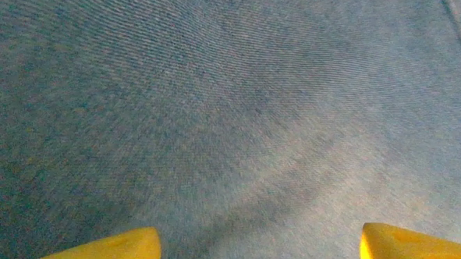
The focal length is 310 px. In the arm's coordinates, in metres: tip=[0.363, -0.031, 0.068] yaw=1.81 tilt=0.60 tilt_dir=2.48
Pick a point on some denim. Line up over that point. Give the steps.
Denim: at (252, 98)
Where the gripper would land: (208, 199)
Offset right in the image ≈ 0.024 m
Offset up in the image ≈ 0.043 m
Image right, in the arm's axes = (cos(yaw), sin(yaw)) = (cos(1.81), sin(1.81)) = (-0.237, 0.972)
Image up, in the arm's axes = (-sin(yaw), cos(yaw)) = (-0.972, -0.237)
Move = offset right × image right + offset up × image up = 0.024 × (-0.237, 0.972) + 0.043 × (-0.972, -0.237) = (-0.047, 0.013) m
New position = tip + move = (0.363, -0.031) + (-0.047, 0.013) = (0.316, -0.018) m
Distance to move = √((-0.047)² + 0.013²) = 0.049 m
Lined up already (within 0.02 m)? 0.049 ≥ 0.02, so no
